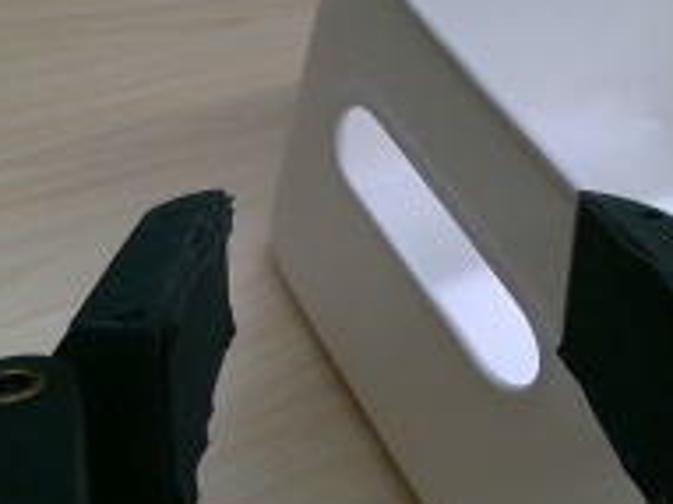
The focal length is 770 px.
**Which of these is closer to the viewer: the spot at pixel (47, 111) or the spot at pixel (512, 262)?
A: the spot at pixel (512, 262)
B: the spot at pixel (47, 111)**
A

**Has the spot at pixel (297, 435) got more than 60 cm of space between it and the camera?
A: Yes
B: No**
B

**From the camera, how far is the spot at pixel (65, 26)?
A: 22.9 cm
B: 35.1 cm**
B

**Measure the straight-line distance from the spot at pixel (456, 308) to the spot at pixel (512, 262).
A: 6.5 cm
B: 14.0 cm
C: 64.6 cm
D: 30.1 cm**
B

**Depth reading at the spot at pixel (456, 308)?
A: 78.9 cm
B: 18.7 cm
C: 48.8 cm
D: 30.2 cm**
D

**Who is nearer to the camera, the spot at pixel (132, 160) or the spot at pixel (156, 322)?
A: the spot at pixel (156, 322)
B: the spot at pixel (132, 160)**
A

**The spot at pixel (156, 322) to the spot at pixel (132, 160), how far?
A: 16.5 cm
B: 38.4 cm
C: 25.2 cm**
C

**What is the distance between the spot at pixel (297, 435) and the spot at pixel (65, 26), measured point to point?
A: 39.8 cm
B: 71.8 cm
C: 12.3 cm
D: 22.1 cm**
D

